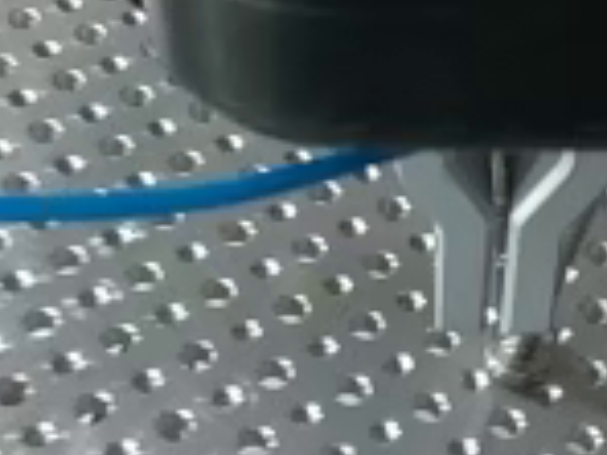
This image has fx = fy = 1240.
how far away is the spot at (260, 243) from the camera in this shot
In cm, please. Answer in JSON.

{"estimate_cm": 33.7}

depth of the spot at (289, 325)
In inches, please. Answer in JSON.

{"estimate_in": 12.7}

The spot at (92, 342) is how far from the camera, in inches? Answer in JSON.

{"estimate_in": 12.4}

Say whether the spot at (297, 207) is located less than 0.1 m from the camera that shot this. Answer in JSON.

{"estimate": false}

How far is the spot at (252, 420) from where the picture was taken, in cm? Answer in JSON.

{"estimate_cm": 30.5}

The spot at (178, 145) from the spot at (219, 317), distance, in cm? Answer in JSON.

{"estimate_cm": 5.8}

